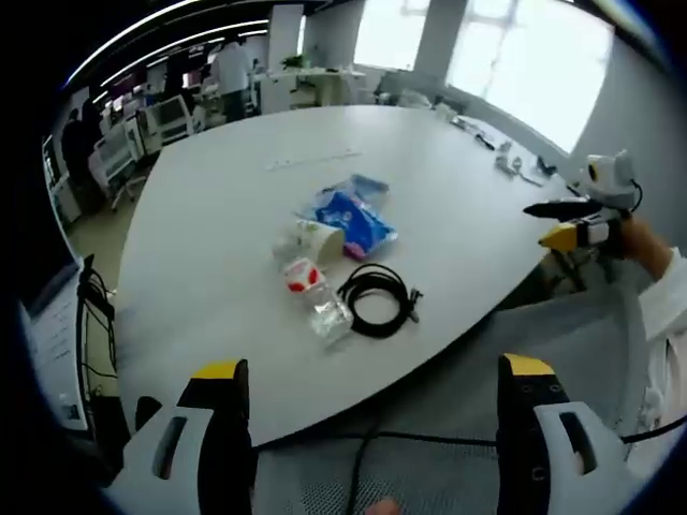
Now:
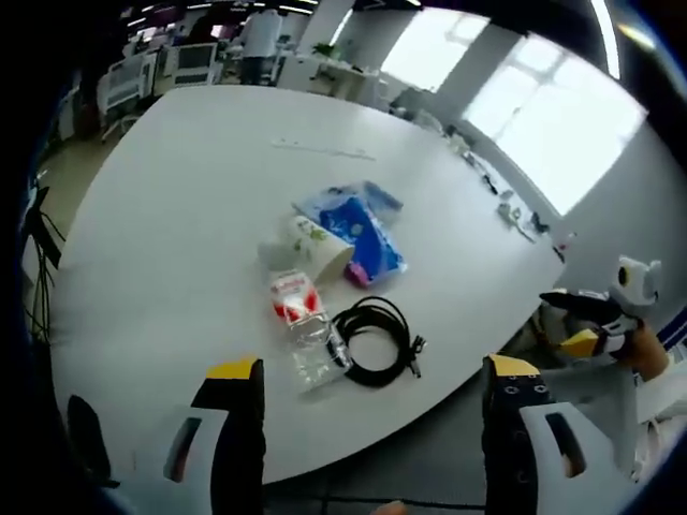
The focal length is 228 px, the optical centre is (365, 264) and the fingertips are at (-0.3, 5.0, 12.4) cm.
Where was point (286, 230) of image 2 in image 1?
[289, 232]
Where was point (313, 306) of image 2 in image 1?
[315, 280]
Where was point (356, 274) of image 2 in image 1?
[353, 250]
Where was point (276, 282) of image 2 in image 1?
[285, 269]
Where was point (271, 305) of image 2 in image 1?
[289, 290]
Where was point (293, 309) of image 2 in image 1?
[300, 285]
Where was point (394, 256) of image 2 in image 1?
[385, 230]
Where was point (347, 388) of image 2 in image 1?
[359, 340]
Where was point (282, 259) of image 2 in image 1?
[289, 253]
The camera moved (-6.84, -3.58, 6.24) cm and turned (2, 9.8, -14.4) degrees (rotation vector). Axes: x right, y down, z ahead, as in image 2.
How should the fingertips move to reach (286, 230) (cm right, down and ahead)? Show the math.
In image 1: (289, 232)
Lens distortion: small
Without the rotation = (289, 232) rotated by (-2, -9.8, 14.4) degrees = (254, 214)
Shift in x = 254 - 286 = -32 px
Pixels from centre = 254 - 365 = -111 px
Depth = (focal length * move right - pixels from centre * move ahead) / shift = (228 * (-6.84) - (-111) * 6.24) / (-32) = (-1559.52 - (-692.64)) / (-32) = -866.88 / (-32) = 27.1 cm
Right of the camera ~ -10.0 cm
Down from the camera ~ -4.3 cm
From the fingertips = (right, down, depth) - fingertips = (-10.0, -4.3, 27.1) - (-0.3, 5.0, 12.4) = (-9.7, -9.3, 14.7) cm
Between the fingers? no
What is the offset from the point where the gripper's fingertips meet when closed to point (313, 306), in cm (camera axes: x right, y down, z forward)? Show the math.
In image 1: (315, 280)
Lens distortion: small
Without the rotation = (315, 280) rotated by (-2, -9.8, 14.4) degrees = (269, 270)
Shift in x = 269 - 313 = -44 px
Pixels from centre = 269 - 365 = -96 px
Depth = (focal length * move right - pixels from centre * move ahead) / shift = (228 * (-6.84) - (-96) * 6.24) / (-44) = (-1559.52 - (-599.04)) / (-44) = -960.48 / (-44) = 21.8 cm
Right of the camera ~ -5.1 cm
Down from the camera ~ 4.1 cm
From the fingertips = (right, down, depth) - fingertips = (-5.1, 4.1, 21.8) - (-0.3, 5.0, 12.4) = (-4.8, -0.9, 9.4) cm
Between the fingers? no
